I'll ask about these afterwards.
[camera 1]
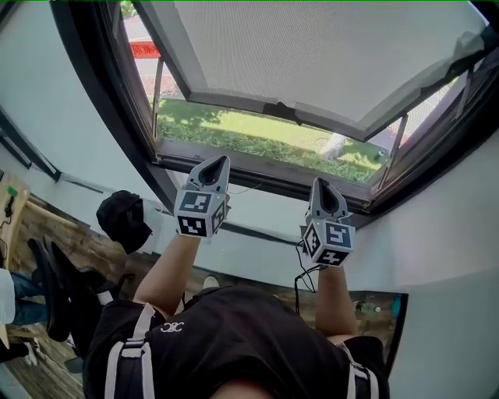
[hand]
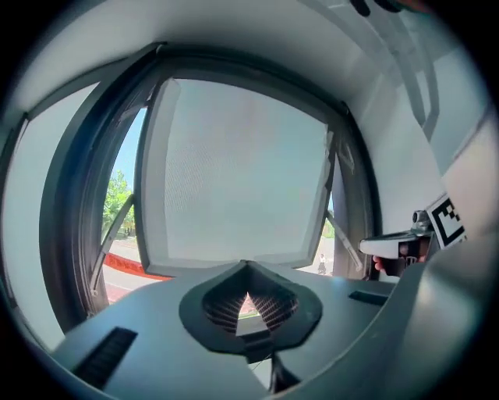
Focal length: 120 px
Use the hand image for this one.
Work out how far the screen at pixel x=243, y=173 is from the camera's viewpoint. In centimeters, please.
about 42.6 cm
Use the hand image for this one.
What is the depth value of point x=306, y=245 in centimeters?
about 57.1 cm
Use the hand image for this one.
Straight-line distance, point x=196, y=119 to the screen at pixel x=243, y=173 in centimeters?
about 25.8 cm
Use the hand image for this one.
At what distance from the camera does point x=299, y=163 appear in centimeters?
about 48.9 cm
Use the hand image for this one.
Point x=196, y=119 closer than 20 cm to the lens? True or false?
false
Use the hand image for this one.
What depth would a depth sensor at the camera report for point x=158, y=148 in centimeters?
about 32.8 cm
